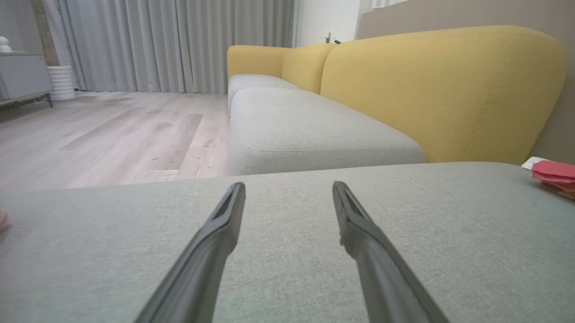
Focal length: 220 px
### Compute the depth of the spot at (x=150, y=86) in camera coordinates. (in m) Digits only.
3.072

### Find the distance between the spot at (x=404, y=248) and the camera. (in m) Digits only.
0.195

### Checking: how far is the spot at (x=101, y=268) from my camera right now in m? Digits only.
0.161

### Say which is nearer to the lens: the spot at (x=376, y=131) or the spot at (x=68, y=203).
spot at (x=68, y=203)

